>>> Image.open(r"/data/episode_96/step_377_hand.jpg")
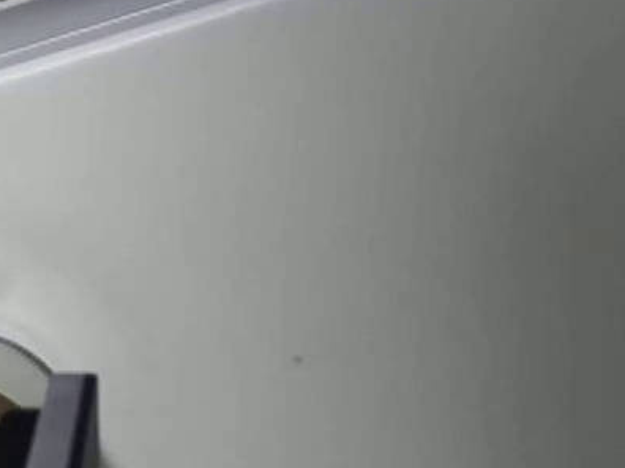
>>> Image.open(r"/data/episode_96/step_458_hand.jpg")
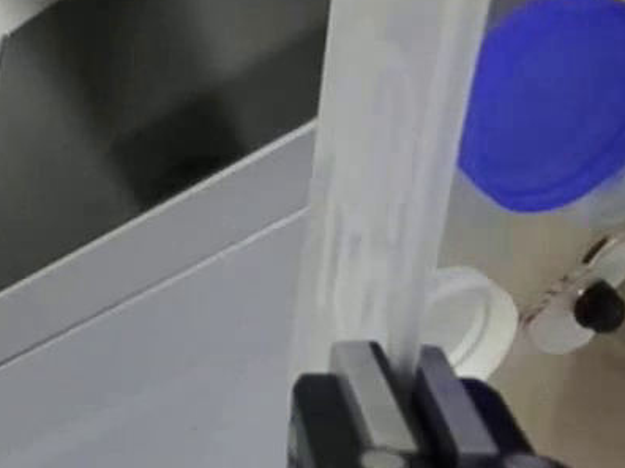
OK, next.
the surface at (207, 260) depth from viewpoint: 339mm
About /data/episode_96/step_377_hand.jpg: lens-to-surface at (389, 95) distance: 309mm
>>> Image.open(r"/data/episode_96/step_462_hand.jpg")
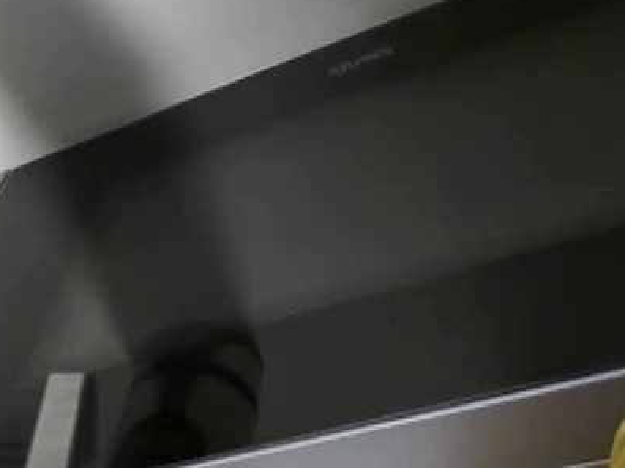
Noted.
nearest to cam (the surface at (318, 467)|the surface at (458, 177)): the surface at (318, 467)
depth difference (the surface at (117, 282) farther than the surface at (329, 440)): 105mm
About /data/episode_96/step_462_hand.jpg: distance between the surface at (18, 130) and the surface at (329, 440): 302mm
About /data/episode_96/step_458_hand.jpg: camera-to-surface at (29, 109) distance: 448mm
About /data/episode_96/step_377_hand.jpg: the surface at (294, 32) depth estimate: 302mm
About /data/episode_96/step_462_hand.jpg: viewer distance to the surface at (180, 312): 335mm
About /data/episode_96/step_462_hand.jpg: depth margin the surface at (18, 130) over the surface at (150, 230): 117mm
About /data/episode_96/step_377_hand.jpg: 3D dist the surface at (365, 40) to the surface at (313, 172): 39mm
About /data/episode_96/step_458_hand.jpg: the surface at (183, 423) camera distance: 376mm
